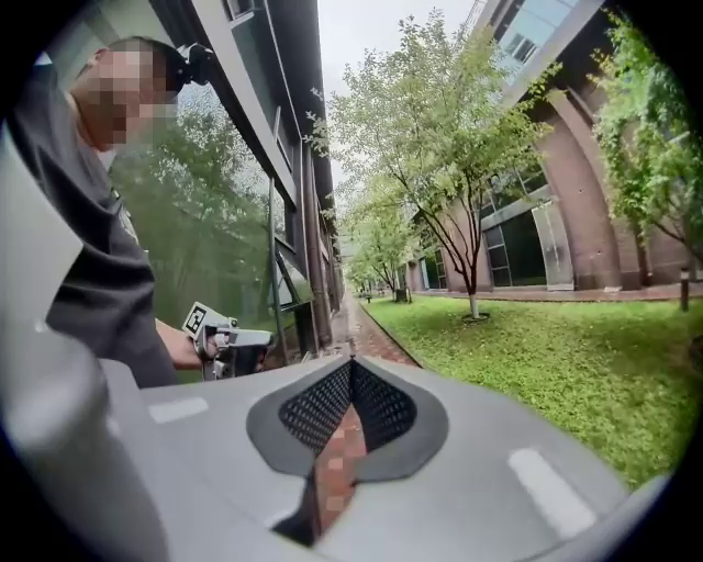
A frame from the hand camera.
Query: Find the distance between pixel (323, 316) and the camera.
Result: It's about 307.6 cm away.
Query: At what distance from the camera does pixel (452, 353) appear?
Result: That's 187.1 cm.
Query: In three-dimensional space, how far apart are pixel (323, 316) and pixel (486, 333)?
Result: Somewhere around 279.3 cm.
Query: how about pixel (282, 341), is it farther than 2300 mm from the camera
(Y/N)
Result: N
